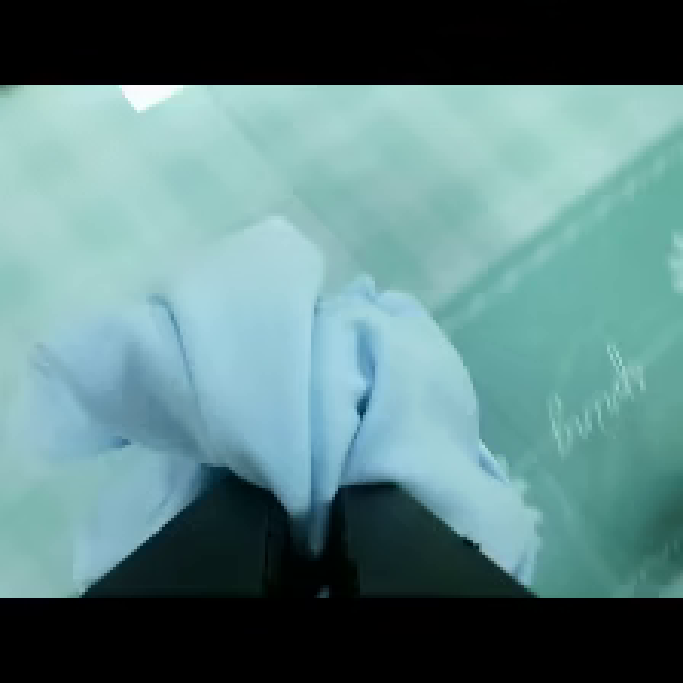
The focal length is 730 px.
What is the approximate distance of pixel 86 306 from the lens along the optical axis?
53.8 cm

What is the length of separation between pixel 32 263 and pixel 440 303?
0.308 meters

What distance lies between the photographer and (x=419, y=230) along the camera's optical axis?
580 mm

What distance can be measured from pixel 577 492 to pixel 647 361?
0.120 meters

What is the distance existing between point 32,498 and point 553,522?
1.179 feet

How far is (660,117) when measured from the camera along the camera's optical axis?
2.088 ft

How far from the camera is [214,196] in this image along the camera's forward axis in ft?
1.887

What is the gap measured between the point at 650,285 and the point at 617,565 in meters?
0.222

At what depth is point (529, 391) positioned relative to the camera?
0.544 m

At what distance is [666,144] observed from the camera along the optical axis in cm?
62.7

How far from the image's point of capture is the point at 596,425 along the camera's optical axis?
1.772 ft

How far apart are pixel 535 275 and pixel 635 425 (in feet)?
0.445

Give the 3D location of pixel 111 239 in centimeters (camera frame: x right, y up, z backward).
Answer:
(-15.7, 8.7, -55.6)

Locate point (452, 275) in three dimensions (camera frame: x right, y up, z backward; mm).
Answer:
(105, 60, -570)

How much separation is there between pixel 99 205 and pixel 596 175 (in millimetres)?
405

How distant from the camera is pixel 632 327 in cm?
56.8

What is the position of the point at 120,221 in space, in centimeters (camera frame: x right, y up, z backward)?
(-15.1, 10.2, -56.2)

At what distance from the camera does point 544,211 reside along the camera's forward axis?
0.596m
